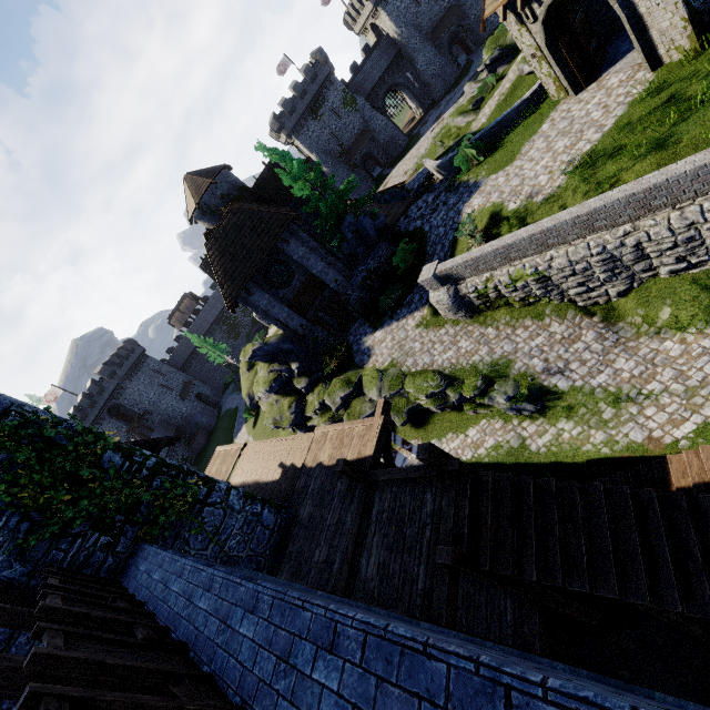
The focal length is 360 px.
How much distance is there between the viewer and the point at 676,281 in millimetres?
11180

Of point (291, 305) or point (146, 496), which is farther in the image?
point (291, 305)

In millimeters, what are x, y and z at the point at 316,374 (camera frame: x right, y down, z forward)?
(-2550, 1294, 23656)

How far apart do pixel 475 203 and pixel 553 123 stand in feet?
13.9

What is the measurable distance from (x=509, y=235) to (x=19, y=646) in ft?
59.9

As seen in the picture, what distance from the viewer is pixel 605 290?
502 inches

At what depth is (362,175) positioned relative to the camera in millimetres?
55594

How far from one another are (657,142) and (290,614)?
47.0 feet

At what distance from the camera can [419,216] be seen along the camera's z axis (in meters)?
21.9

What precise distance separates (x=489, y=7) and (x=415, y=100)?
51.1 meters

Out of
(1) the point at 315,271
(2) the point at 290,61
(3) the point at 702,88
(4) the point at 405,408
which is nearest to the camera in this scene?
(3) the point at 702,88

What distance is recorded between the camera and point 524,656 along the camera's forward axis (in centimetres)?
388

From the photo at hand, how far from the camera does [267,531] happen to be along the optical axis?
11.6 meters

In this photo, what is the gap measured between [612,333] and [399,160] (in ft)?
157

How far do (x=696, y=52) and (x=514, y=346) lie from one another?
1045 cm

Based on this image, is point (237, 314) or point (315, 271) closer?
point (315, 271)

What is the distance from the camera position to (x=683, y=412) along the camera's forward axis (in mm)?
10180

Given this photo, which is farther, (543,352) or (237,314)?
(237,314)

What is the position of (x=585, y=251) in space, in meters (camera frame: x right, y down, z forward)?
(7.79, -3.51, 12.02)

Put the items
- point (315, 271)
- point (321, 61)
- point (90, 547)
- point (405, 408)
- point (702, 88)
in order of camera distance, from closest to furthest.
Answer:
point (90, 547) → point (702, 88) → point (405, 408) → point (315, 271) → point (321, 61)

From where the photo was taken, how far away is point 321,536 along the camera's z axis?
10.2m

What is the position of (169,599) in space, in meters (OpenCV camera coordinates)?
(-3.08, 4.05, 5.88)

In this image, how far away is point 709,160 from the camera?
8789 mm
